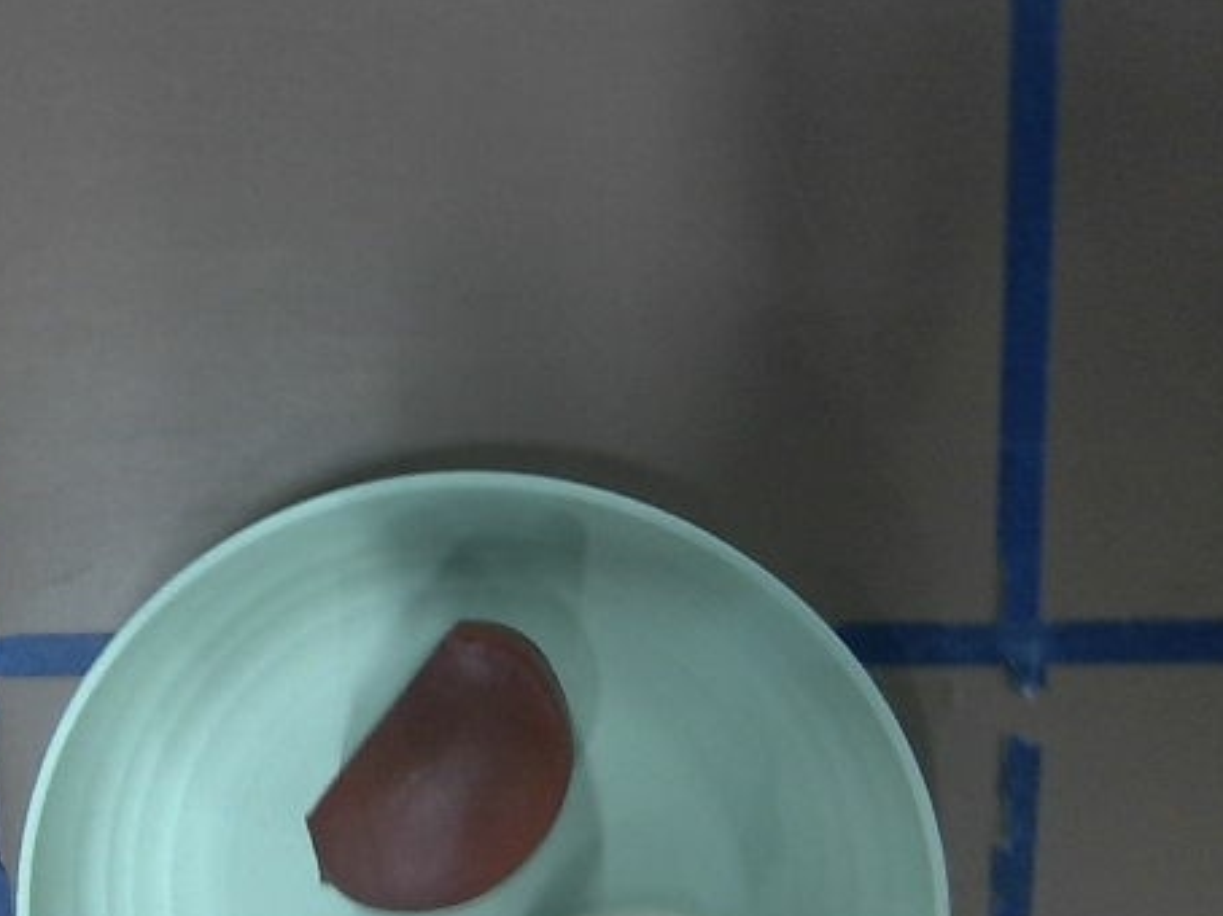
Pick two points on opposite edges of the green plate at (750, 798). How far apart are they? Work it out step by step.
True size: about 19.3 cm
Opposite edges: (22, 854), (941, 854)
Size in pixels = 941 - 22 = 919 px
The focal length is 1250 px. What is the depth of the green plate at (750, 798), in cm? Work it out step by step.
Depth = focal length * true size / size in pixels = 1250 * 19.3 / 919 = 26.3 cm
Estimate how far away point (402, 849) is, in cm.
24.4
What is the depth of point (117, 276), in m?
0.27
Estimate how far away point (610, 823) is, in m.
0.28
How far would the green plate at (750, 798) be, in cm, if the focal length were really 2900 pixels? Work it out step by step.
Depth = focal length * true size / size in pixels = 2900 * 19.3 / 919 = 60.9 cm
